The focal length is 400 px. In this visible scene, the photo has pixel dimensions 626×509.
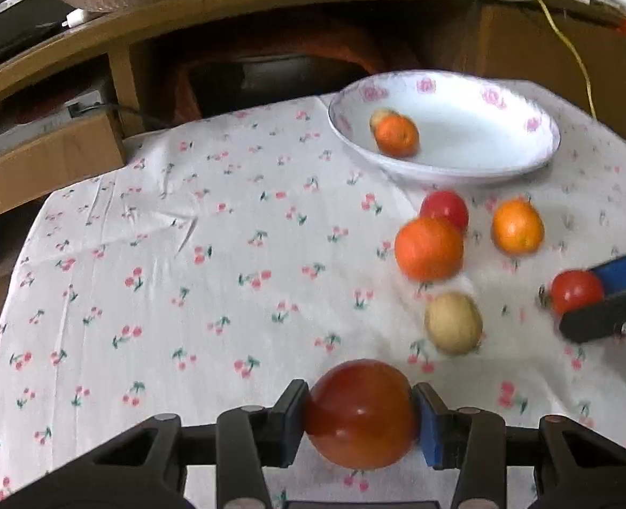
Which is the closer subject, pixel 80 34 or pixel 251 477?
pixel 251 477

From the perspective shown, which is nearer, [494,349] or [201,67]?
[494,349]

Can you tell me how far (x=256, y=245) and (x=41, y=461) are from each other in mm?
175

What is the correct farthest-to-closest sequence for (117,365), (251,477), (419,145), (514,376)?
(419,145) > (117,365) > (514,376) > (251,477)

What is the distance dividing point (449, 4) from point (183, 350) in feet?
1.749

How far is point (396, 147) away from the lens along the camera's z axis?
0.901 feet

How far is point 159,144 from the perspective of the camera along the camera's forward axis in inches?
13.61

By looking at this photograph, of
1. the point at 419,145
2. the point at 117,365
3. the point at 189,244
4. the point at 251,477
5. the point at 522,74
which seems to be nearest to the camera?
the point at 251,477

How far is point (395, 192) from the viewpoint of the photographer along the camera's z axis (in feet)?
0.878

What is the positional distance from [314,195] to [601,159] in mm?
265

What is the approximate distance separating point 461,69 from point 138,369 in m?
0.515

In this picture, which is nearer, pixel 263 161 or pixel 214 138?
pixel 263 161

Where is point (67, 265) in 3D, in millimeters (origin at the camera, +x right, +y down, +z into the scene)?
(-174, 3, 243)

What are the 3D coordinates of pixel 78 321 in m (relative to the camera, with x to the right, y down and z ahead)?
(-0.142, 0.036, 0.207)

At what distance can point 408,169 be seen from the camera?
0.768ft

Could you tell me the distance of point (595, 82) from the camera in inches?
17.68

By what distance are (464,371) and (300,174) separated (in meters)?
0.186

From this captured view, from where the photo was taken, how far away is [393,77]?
0.346 metres

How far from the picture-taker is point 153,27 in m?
0.296

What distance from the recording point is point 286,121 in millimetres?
361

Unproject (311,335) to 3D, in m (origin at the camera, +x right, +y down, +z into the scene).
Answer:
(-0.001, 0.039, 0.191)

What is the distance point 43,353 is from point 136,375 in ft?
0.240

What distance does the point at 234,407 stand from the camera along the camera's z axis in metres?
0.166
